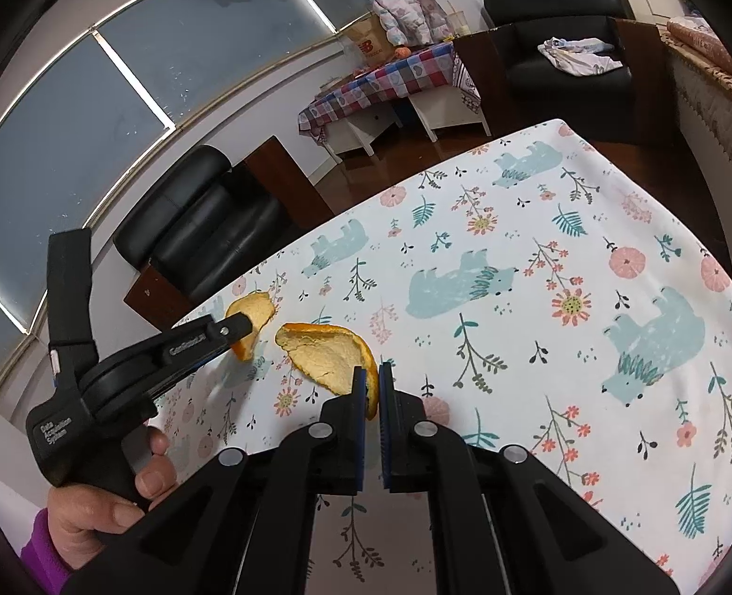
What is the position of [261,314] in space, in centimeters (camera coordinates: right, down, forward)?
(-8.3, 1.4, 22.1)

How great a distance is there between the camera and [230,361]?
233 millimetres

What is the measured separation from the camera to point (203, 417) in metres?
0.206

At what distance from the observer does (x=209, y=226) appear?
130.6 cm

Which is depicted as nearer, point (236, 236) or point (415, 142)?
point (236, 236)

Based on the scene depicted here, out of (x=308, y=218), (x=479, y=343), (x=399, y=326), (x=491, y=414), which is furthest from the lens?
(x=308, y=218)

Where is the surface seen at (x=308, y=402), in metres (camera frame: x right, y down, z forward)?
(-0.034, 0.061, 0.160)

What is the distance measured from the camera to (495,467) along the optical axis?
0.065 meters

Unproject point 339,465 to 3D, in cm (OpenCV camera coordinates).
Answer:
(-0.7, 4.5, 6.9)

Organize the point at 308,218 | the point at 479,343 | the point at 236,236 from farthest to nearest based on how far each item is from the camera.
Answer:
1. the point at 308,218
2. the point at 236,236
3. the point at 479,343

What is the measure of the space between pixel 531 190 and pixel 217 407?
0.940 feet

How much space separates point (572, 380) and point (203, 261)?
128.5 centimetres

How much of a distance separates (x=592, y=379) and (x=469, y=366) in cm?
5.7

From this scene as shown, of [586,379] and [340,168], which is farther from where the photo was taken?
[340,168]

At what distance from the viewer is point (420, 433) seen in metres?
0.076

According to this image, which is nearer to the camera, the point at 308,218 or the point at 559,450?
the point at 559,450

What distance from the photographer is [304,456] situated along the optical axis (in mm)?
66

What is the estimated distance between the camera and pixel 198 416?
21.1 centimetres

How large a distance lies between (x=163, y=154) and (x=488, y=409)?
1881 millimetres

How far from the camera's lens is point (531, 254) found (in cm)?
13.9

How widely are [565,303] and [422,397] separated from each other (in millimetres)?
81

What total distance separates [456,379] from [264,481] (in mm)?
91

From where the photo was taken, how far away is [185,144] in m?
1.303
